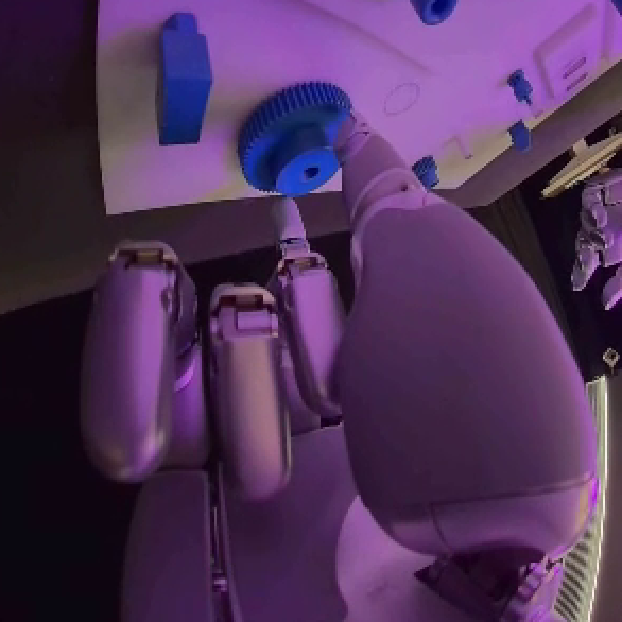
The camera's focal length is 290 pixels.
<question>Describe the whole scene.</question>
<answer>A robotic hand with segmented fingers reaches toward a pale board under purple light. Several blue parts of different shapes are on the board. Part of another robotic hand is visible at the right edge, and the surroundings are dark.</answer>
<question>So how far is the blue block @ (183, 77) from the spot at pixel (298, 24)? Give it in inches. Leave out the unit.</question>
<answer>1.8</answer>
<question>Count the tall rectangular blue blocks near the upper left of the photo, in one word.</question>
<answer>One</answer>
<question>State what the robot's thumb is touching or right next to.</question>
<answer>The thumb tip is against the edge of a round blue toothed part.</answer>
